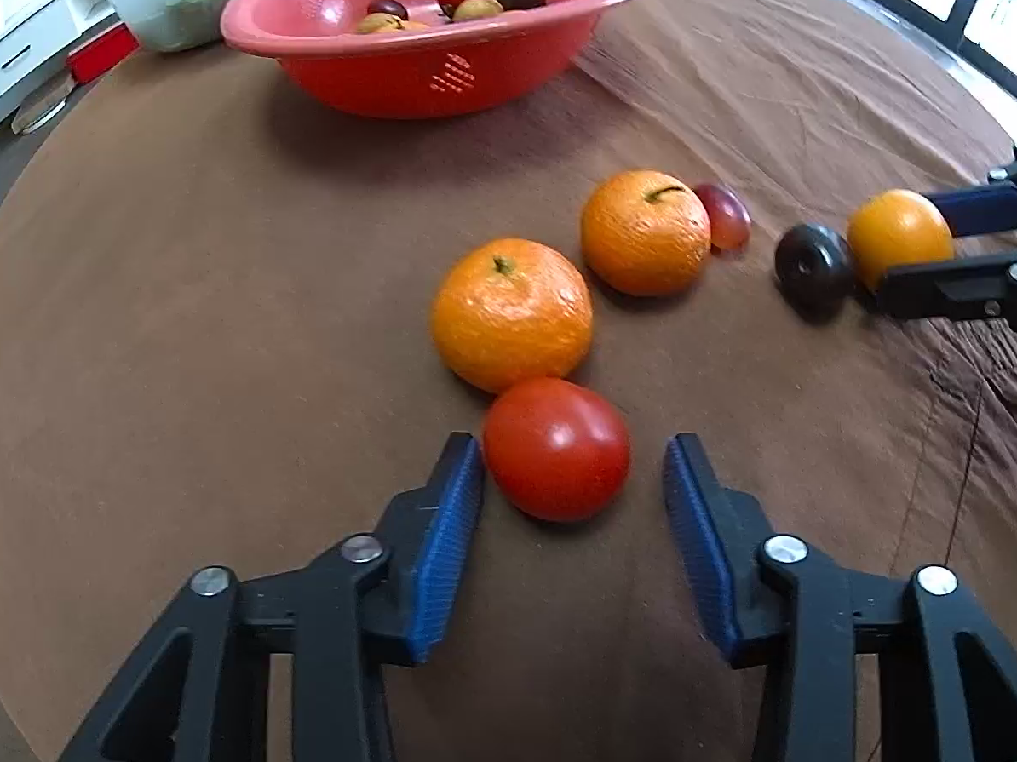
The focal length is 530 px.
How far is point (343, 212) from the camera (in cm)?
17.3
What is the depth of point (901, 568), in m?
0.11
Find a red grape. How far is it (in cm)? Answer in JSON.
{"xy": [726, 214], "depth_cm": 16.3}
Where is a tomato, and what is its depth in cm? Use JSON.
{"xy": [557, 449], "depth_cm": 10.2}
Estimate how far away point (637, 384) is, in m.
0.14
